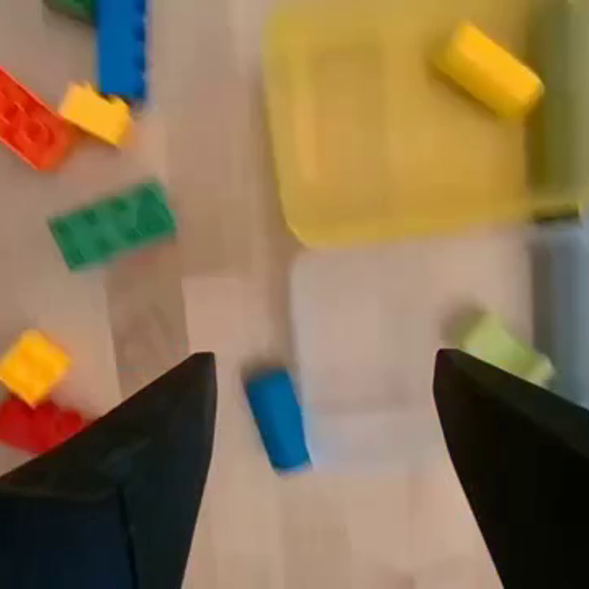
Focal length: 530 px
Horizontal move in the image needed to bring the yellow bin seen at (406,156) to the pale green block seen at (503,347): right.
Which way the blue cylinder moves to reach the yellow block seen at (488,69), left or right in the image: right.
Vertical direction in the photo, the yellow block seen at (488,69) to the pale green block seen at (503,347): down.
